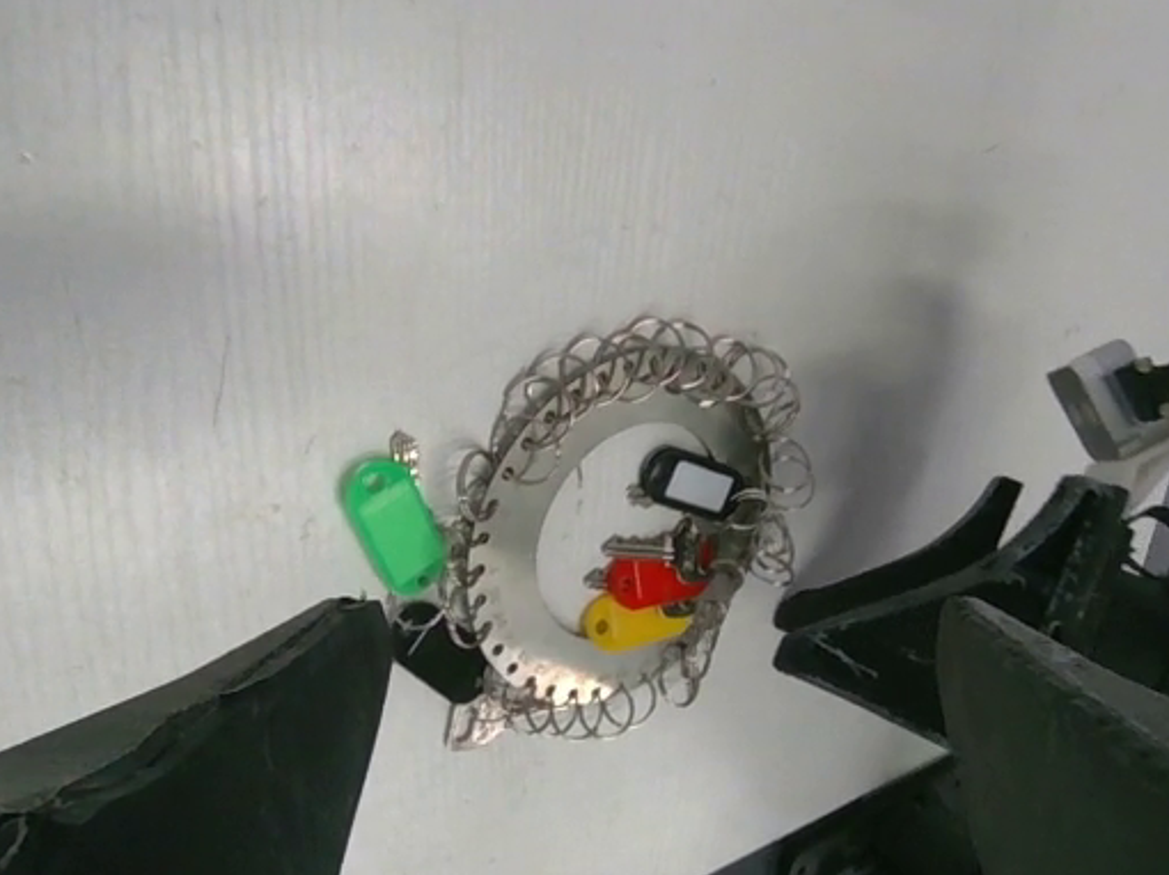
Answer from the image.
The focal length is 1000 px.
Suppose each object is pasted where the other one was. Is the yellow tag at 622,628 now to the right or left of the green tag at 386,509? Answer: left
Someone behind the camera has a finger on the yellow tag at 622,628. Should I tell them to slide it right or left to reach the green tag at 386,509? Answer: left
